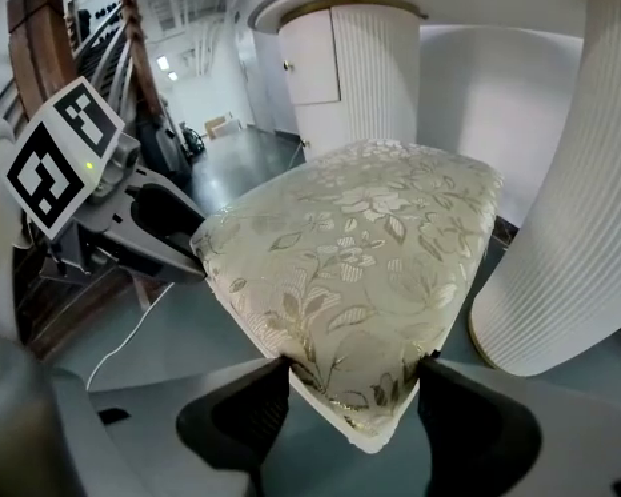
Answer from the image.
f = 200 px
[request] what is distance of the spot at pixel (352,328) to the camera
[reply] 8.5 cm
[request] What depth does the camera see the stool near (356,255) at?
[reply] 10.9 cm
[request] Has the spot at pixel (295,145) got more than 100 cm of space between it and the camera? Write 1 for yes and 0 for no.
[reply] 1
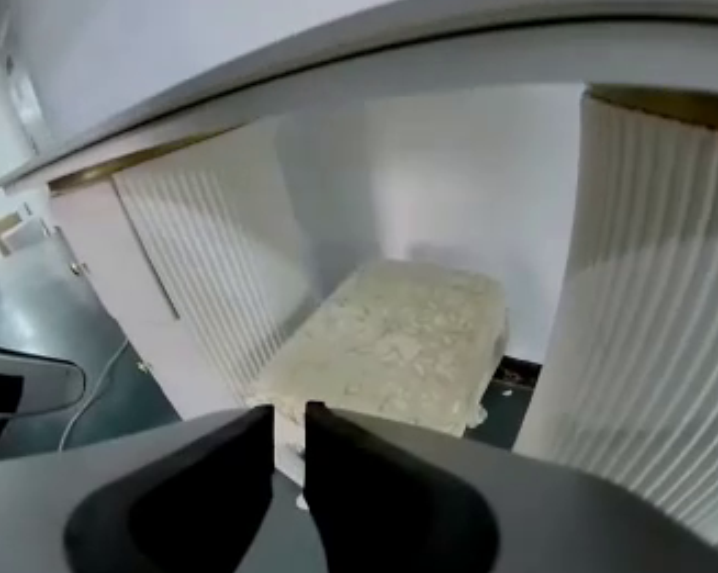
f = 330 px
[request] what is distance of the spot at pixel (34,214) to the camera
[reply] 288.0 cm
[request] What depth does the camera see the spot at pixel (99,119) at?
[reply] 108.4 cm
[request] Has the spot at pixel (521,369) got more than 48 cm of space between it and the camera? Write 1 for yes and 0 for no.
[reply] 1
